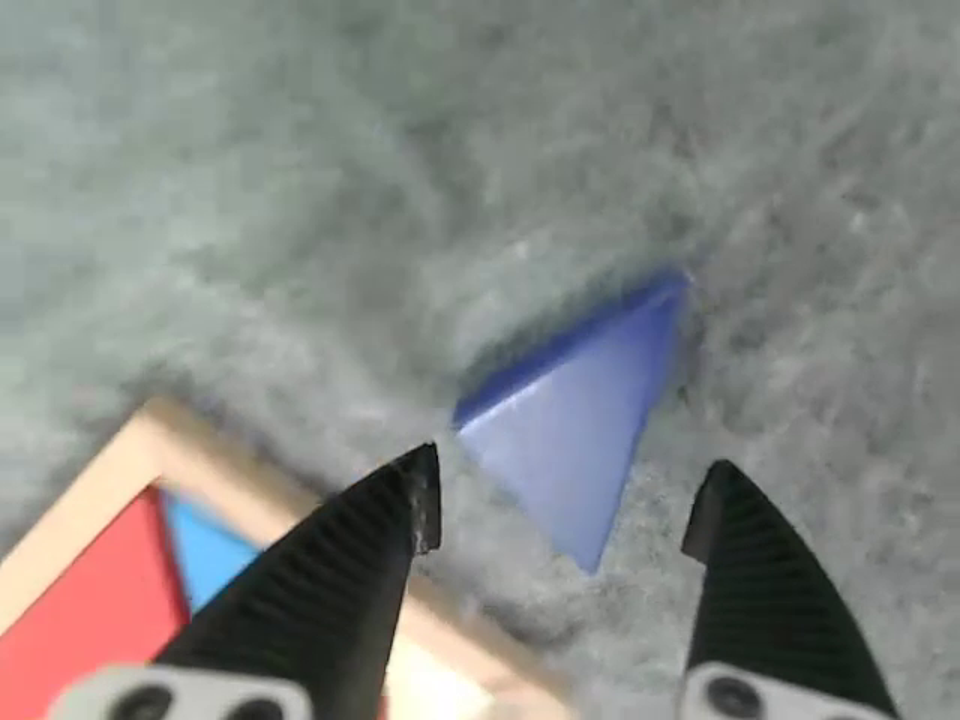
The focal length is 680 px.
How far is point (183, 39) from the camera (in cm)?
9.8
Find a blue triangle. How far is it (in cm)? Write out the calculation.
Pixel: (555, 423)
Edge pixels: (498, 372), (644, 426)
Apparent span = sqrt((644 - 498)**2 + (426 - 372)**2) = 156 px
Actual span ~ 2.9 cm
Depth = focal length * actual span / apparent span = 680 * 2.9 / 156 = 12.6 cm
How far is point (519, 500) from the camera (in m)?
0.135
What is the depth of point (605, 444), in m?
0.128
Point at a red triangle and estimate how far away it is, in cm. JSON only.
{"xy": [114, 608], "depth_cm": 14.6}
